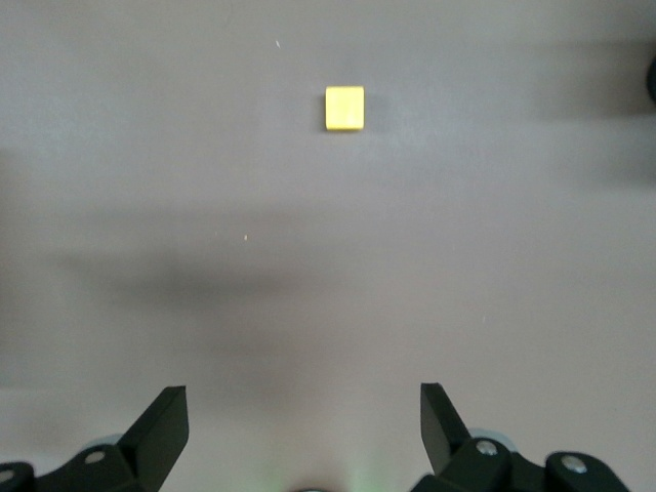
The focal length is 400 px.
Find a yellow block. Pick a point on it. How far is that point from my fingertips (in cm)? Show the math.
Where the fingertips would meet: pixel (304, 392), depth ≈ 16.4 cm
Yellow block: pixel (344, 108), depth ≈ 51.2 cm
Forward = object depth - fingertip depth = 51.2 - 16.4 = 34.8 cm
Right of the fingertips ≈ 2.9 cm
Down from the fingertips ≈ -24.0 cm
Total distance = sqrt(forward^2 + right^2 + down^2) = sqrt(34.8^2 + 2.9^2 + (-24.0)^2) = 42.4 cm
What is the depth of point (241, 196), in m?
0.586
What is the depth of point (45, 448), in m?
0.680
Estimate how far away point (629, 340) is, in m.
0.629
